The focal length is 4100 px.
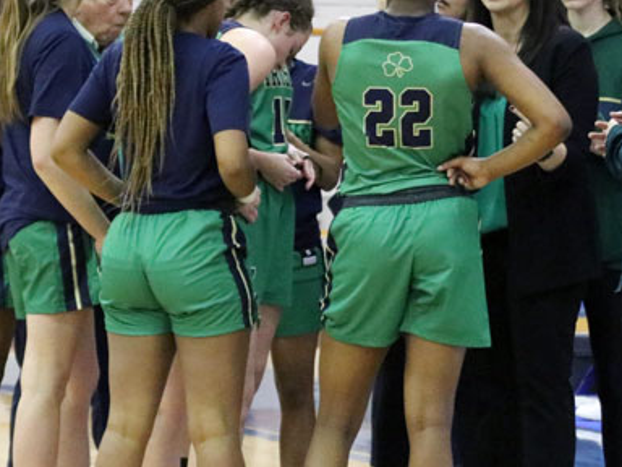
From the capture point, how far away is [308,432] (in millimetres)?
10659

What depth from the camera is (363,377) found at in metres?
8.88

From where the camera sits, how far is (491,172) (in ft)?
28.7

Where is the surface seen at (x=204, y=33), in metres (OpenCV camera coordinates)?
(-0.23, -0.43, 8.76)

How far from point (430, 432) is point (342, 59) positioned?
0.82 m

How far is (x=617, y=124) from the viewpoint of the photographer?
373 inches

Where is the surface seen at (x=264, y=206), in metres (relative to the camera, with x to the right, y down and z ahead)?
(-0.11, -0.06, 9.95)

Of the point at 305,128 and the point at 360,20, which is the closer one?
the point at 360,20

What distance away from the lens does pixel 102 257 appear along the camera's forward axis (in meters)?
8.77

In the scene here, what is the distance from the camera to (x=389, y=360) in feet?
37.4

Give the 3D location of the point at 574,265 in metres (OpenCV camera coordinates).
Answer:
(0.63, 0.08, 9.74)

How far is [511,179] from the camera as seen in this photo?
32.3ft

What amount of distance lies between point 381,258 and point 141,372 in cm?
59

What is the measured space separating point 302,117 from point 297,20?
93 centimetres

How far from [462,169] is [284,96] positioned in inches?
55.4

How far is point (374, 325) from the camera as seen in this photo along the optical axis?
8.74 meters

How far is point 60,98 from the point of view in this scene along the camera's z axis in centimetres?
919

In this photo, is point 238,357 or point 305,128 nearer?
point 238,357

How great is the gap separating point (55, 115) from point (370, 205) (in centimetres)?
82

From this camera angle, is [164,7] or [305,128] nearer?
[164,7]

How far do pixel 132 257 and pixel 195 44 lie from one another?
47 cm
